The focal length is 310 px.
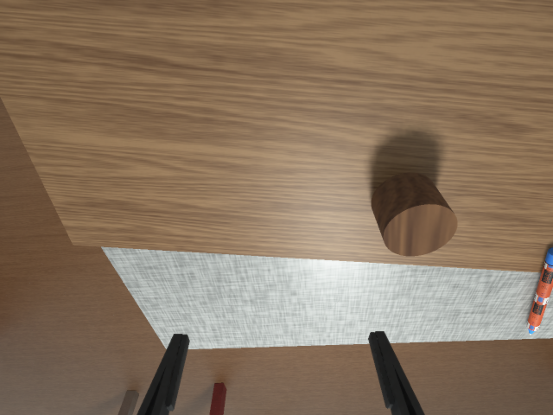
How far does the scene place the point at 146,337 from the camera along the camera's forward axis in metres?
1.675

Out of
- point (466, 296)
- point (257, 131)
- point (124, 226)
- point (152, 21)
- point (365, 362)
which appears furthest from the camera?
point (365, 362)

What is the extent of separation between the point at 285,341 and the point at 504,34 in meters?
0.332

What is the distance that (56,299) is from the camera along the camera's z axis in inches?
57.61

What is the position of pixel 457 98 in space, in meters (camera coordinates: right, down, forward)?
(0.105, -0.063, 0.177)

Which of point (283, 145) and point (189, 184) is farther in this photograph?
point (189, 184)

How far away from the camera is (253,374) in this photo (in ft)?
6.383

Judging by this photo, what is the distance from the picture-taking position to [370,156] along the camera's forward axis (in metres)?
0.201

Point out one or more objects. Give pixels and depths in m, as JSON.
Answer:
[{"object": "pen", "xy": [542, 294], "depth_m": 0.277}, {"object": "cylinder", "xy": [412, 214], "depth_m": 0.187}]

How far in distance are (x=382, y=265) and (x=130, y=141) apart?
8.75 inches

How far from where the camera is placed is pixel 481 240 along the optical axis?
0.248 meters

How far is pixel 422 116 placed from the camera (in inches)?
7.25

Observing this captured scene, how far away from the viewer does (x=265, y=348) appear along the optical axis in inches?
68.26

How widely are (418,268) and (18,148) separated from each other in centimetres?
118.5

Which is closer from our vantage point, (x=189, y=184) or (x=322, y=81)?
(x=322, y=81)

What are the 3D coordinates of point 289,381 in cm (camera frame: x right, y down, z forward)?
(8.2, 114.1, 200.3)

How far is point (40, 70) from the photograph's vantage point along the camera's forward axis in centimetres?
17.1

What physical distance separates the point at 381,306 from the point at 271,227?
15.2 centimetres
